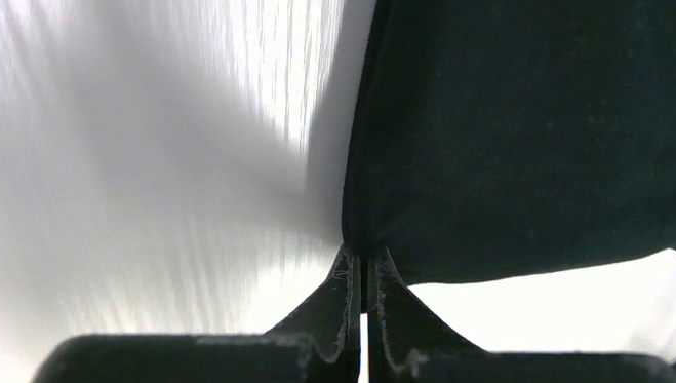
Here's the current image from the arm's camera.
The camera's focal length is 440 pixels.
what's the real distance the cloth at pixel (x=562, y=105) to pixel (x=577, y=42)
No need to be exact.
approximately 2 centimetres
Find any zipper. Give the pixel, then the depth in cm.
I don't see the zipper anywhere in the frame.
